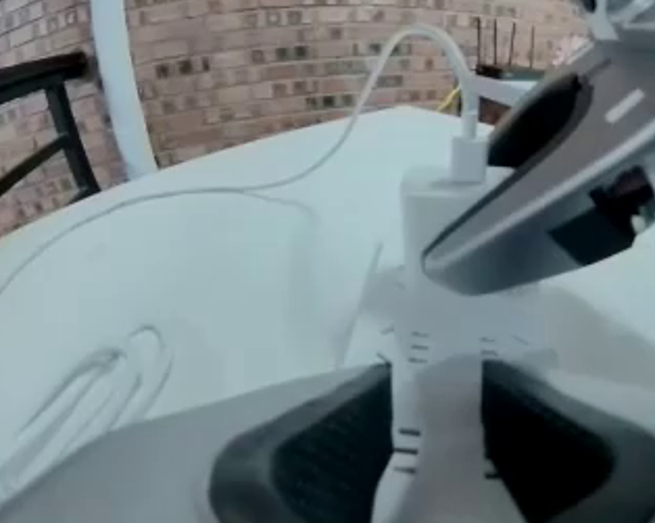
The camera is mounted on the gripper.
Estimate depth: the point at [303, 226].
26.7 cm
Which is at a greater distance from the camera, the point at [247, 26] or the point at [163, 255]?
The point at [247, 26]
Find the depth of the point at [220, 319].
20.0 cm
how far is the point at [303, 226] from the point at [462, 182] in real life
17.2 cm
